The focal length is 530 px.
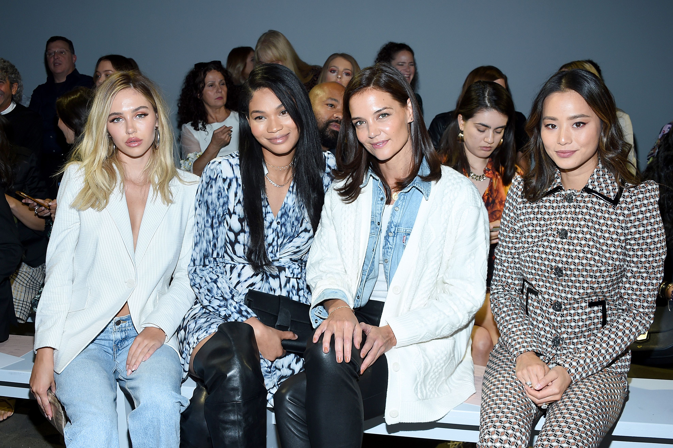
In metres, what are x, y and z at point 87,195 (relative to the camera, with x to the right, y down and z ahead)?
(-0.89, -0.10, 1.89)

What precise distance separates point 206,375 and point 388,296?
2.11 ft

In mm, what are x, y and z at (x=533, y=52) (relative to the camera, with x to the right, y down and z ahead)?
(1742, -1516, 4680)

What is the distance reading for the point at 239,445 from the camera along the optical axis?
1.50 metres

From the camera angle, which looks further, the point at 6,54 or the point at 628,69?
the point at 6,54

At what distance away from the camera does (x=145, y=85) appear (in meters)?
1.99

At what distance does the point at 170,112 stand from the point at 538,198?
4.66ft

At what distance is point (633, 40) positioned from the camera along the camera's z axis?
15.0ft

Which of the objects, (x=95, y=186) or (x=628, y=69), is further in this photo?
(x=628, y=69)

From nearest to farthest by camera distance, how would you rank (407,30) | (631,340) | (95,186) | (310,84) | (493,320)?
(631,340)
(95,186)
(493,320)
(310,84)
(407,30)

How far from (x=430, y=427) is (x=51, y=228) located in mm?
1983

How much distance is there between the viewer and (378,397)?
1.65 m

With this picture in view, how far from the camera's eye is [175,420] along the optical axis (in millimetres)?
1647

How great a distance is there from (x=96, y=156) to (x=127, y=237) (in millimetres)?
327

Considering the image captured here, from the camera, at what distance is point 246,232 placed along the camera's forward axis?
1.99 m

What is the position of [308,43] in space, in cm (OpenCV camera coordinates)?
(-26, -171, 501)

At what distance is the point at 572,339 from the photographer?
1708 millimetres

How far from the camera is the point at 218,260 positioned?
1969mm

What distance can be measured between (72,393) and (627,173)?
188cm

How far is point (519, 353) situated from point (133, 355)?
1259mm

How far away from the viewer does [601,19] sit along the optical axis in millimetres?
4562

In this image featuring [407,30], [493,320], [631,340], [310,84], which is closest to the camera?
[631,340]

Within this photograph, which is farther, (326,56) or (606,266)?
(326,56)
